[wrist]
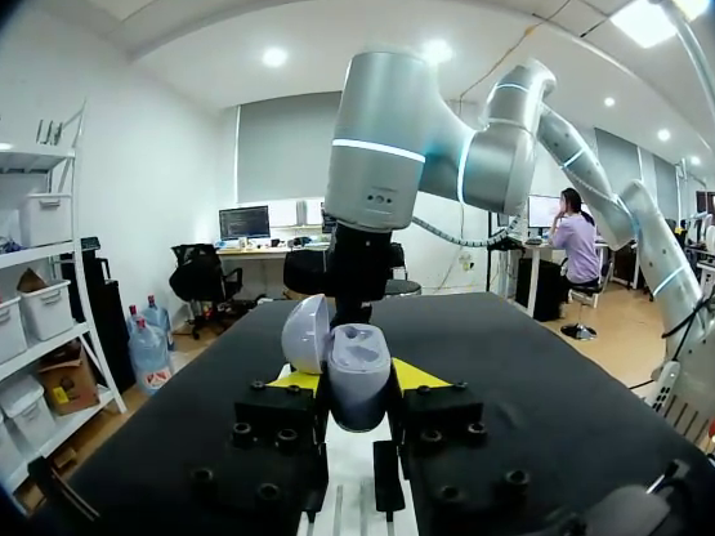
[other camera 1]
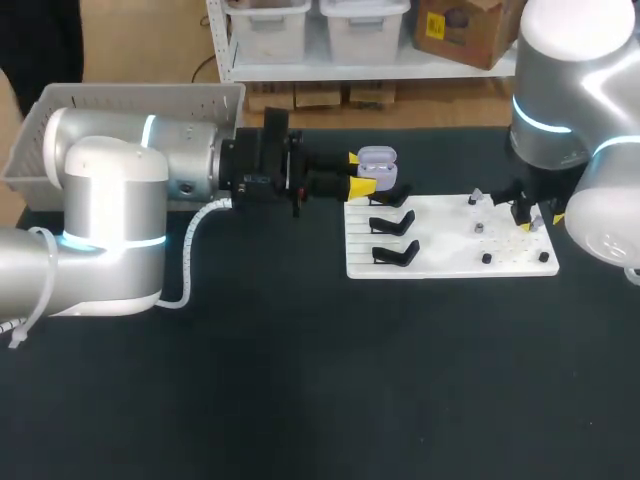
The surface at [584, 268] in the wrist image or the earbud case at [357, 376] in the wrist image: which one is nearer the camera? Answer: earbud case at [357, 376] in the wrist image
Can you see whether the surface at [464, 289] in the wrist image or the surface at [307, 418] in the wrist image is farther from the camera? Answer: surface at [464, 289] in the wrist image
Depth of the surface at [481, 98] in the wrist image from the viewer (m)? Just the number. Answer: 2.57
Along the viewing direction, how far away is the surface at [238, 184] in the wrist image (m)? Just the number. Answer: 2.88
